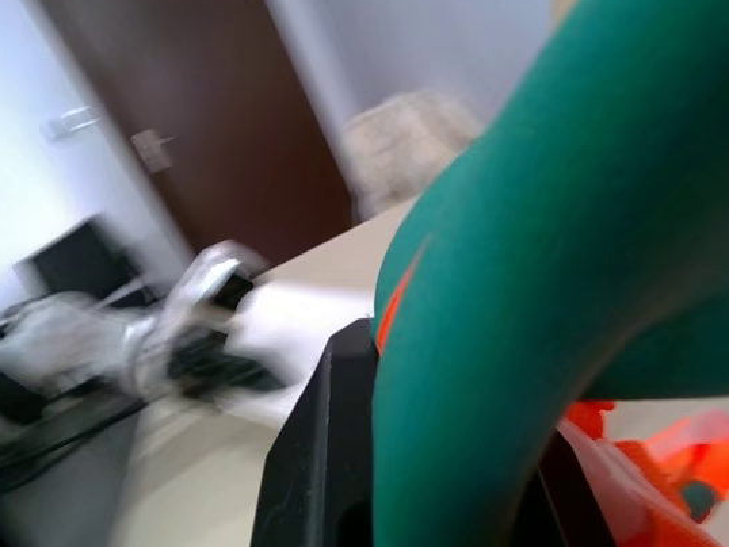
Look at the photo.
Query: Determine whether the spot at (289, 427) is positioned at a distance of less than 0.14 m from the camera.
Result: Yes
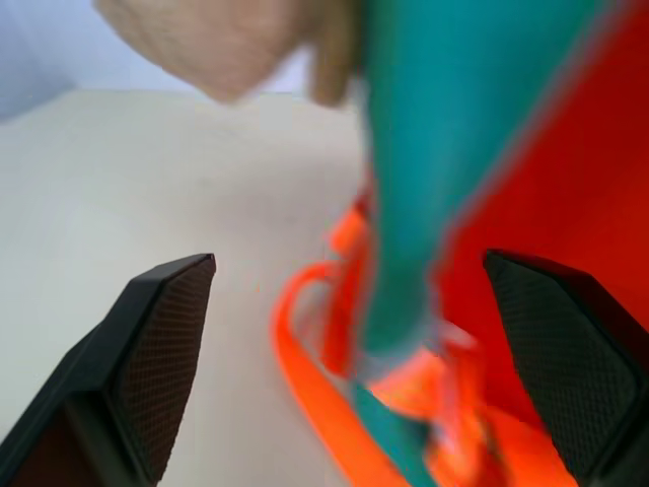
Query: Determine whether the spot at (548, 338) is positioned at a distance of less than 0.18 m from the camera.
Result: Yes
